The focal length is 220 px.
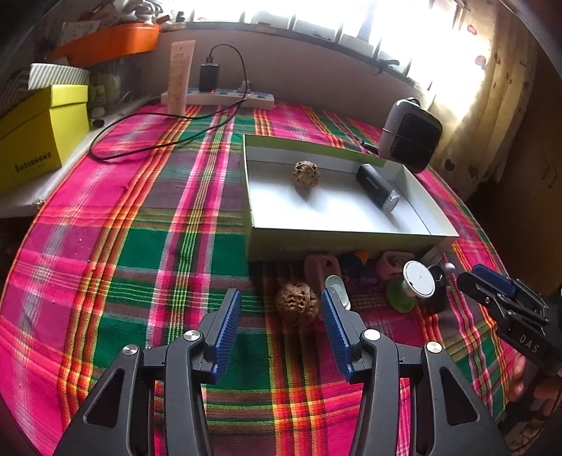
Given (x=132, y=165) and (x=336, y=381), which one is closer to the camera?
(x=336, y=381)

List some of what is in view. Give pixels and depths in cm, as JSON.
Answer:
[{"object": "box", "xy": [333, 203], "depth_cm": 22.4}, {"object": "cloth", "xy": [246, 374], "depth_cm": 10.6}]

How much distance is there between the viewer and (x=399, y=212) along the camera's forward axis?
0.251 meters

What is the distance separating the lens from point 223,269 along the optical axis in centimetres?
14.8

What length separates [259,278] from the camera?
0.150 m

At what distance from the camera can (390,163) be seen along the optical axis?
277 mm

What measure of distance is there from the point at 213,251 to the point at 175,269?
32mm

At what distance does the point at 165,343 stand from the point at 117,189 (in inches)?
6.52

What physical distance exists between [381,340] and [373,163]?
0.872 feet

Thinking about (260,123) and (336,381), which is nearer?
(336,381)

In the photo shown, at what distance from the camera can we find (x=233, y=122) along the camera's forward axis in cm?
32.8

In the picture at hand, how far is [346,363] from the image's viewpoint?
0.068m

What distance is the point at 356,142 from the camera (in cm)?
39.4

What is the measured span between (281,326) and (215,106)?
1.431 ft

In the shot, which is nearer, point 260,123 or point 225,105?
point 260,123

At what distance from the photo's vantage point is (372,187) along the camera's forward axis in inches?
9.61

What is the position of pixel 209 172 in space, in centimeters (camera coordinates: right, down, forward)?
(-7.6, -7.0, 21.6)

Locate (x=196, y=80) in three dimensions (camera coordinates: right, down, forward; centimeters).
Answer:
(-23.1, -43.1, 44.2)
